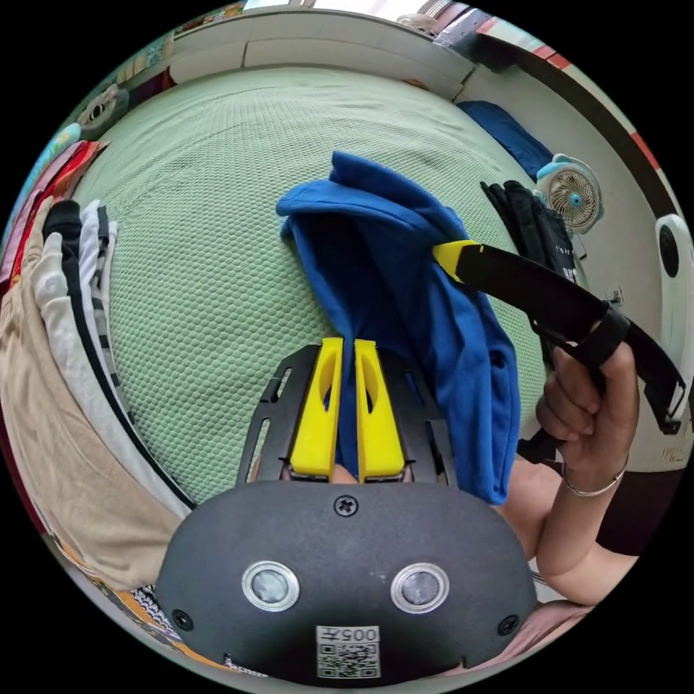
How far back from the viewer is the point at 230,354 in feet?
0.486

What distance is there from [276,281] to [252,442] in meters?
0.138

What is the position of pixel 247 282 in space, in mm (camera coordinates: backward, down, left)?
(-155, -61, 88)

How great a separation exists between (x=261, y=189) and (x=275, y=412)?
0.228 m

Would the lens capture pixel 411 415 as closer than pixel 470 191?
Yes

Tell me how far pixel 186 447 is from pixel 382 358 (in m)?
0.181

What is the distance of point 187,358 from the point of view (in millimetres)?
136

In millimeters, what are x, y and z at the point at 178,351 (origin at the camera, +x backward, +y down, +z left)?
(-133, -1, 143)

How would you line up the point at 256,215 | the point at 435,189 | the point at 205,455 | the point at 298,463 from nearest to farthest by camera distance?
the point at 298,463 → the point at 205,455 → the point at 256,215 → the point at 435,189

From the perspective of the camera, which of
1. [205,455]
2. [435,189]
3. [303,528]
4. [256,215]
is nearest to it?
[303,528]

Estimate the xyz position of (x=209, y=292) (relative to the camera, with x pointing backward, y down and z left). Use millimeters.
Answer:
(-144, -52, 120)

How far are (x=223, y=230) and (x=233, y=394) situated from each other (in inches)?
6.03

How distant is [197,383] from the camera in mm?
137

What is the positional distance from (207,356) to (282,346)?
0.064 meters

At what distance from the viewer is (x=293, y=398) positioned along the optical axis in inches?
3.28

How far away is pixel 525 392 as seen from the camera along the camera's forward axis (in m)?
0.240

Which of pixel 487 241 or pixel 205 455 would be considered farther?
pixel 487 241

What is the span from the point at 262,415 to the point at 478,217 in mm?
396

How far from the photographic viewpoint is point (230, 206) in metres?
0.153

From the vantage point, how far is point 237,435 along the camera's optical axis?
146 millimetres

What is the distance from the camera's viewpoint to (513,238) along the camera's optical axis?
267 mm

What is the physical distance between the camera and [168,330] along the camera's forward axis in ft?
0.428

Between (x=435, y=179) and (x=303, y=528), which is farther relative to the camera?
(x=435, y=179)
